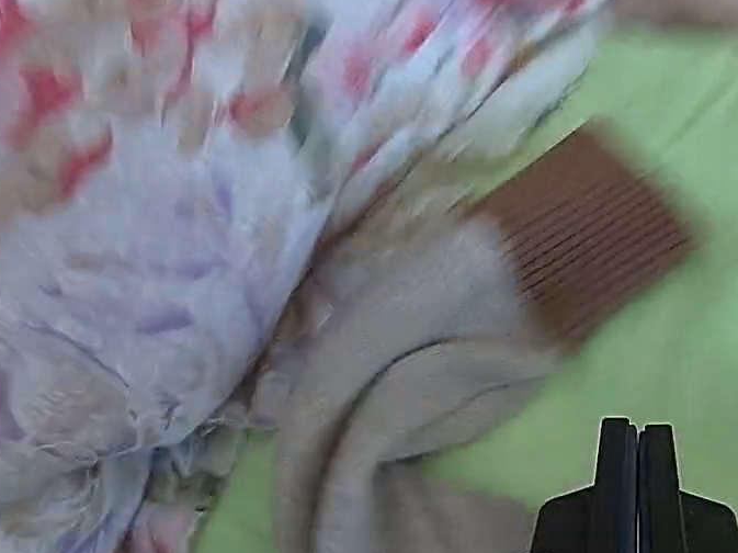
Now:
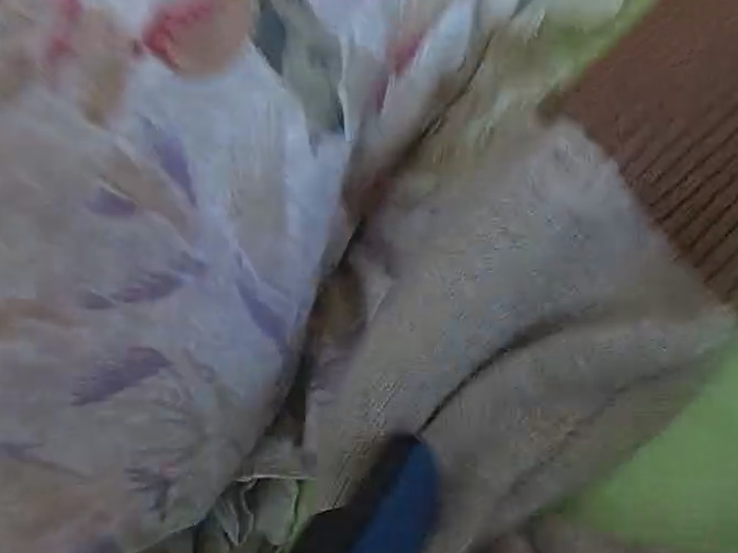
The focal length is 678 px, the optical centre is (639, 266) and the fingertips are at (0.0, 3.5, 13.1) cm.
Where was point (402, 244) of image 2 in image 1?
[342, 286]
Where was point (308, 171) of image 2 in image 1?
[301, 221]
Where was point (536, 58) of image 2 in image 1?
[451, 175]
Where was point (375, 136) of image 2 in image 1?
[339, 208]
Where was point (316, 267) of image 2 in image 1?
[291, 286]
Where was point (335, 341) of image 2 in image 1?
[285, 342]
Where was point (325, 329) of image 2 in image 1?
[281, 332]
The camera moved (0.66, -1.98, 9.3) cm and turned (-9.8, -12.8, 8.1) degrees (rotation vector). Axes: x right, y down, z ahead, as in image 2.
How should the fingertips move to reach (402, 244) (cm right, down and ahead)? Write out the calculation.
In image 1: (342, 286)
Lens distortion: too large to triangulate
Estimated depth ≈ 18.2 cm
Right of the camera ≈ -6.6 cm
Down from the camera ≈ -0.6 cm
From the fingertips = (right, down, depth) − fingertips = (-6.6, -0.6, 18.2) − (0.0, 3.5, 13.1) = (-6.6, -4.1, 5.1) cm
Would the fingertips close on that exact spot? no
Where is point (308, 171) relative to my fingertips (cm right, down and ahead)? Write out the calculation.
In image 1: (301, 221)
Lens distortion: too large to triangulate
Estimated depth ≈ 15.5 cm
Right of the camera ≈ -8.3 cm
Down from the camera ≈ -2.4 cm
From the fingertips = (right, down, depth) − fingertips = (-8.3, -2.4, 15.5) − (0.0, 3.5, 13.1) = (-8.3, -5.9, 2.4) cm
Would the fingertips close on that exact spot? no
